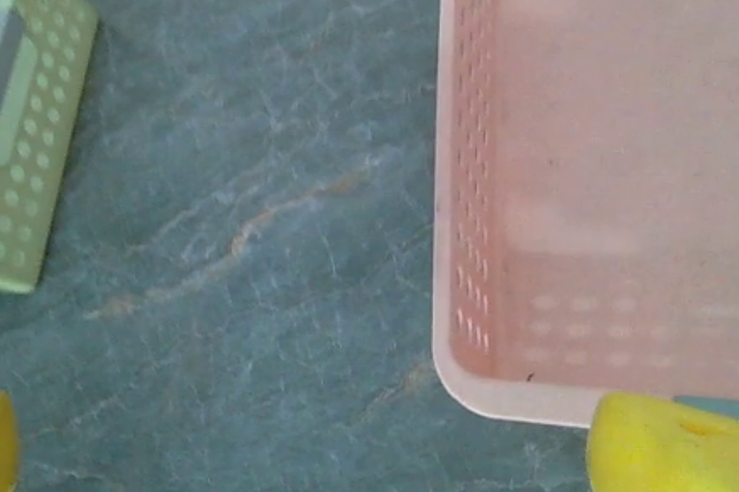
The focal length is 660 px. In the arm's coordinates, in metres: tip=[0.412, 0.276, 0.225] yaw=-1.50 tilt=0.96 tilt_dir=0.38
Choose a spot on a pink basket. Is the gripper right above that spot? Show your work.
Pink basket: pixel (472, 196)
Where the gripper would land: (506, 465)
Gap right in the picture ≈ 0.006 m (measured parallel to the ground, though from here the point appears left of the landing spot)
Gap up in the picture ≈ 0.093 m
Picture right, in the arm's axes = (cos(yaw), sin(yaw)) = (cos(-1.50), sin(-1.50)) = (0.071, -0.997)
Picture up, in the arm's axes = (-sin(yaw), cos(yaw)) = (0.997, 0.071)
Move = gap right × picture right + gap up × picture up = 0.006 × (0.071, -0.997) + 0.093 × (0.997, 0.071) = (0.093, 0.001) m
Target = tip + move = (0.412, 0.276) + (0.093, 0.001) = (0.505, 0.277) m
Distance to move = √(0.093² + 0.001²) = 0.093 m
Lined up (within 0.02 m)? 0.093 ≥ 0.02, so no
